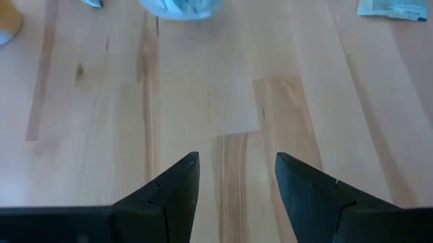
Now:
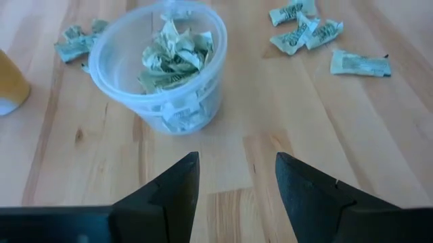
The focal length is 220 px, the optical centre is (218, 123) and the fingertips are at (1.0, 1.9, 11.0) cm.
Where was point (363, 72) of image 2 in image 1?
[395, 15]
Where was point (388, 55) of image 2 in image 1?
out of view
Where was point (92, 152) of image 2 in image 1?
[94, 89]
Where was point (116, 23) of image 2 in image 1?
out of view
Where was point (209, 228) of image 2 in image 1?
[214, 169]
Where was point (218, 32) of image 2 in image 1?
out of view
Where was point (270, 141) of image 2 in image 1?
[282, 85]
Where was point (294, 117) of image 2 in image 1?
[311, 62]
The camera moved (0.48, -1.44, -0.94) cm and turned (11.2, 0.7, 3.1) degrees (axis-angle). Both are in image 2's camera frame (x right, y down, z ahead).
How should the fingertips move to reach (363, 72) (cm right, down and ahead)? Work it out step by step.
Match in image 1: (395, 15)
Lens distortion: small, but the shift is too small to rely on once the turn is undone
Estimated depth ~ 22.9 cm
Right of the camera ~ 15.3 cm
Down from the camera ~ -5.3 cm
Offset = (right, down, depth) - fingertips = (15.3, -5.3, 22.9) - (1.0, 1.9, 11.0) = (14.3, -7.2, 11.9) cm
Would the fingertips close on that exact spot? no
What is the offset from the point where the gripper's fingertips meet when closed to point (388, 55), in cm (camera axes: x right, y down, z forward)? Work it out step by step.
Match in image 1: out of view, so can't triangulate
Estimated depth ~ 23.3 cm
Right of the camera ~ 18.2 cm
Down from the camera ~ -7.4 cm
Offset = (right, down, depth) - fingertips = (18.2, -7.4, 23.3) - (1.0, 1.9, 11.0) = (17.2, -9.3, 12.3) cm
Would the fingertips close on that exact spot? no
